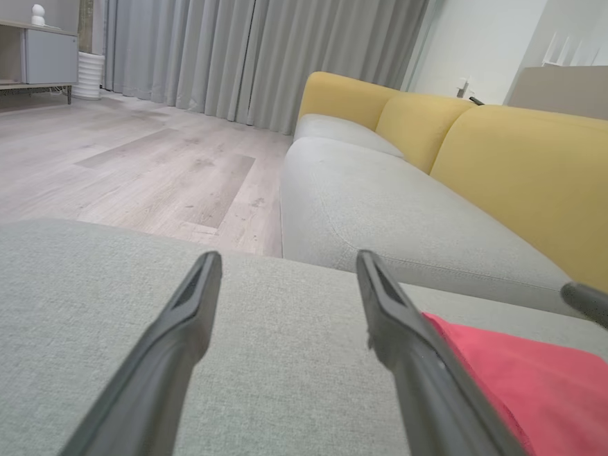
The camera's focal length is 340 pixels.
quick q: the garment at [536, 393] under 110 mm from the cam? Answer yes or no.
no
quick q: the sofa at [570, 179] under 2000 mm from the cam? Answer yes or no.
yes
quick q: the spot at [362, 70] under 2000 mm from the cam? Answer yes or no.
no
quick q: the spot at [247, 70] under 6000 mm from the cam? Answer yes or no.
yes
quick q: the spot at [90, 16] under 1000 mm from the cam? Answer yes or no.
no
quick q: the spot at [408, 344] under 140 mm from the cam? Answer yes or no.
yes
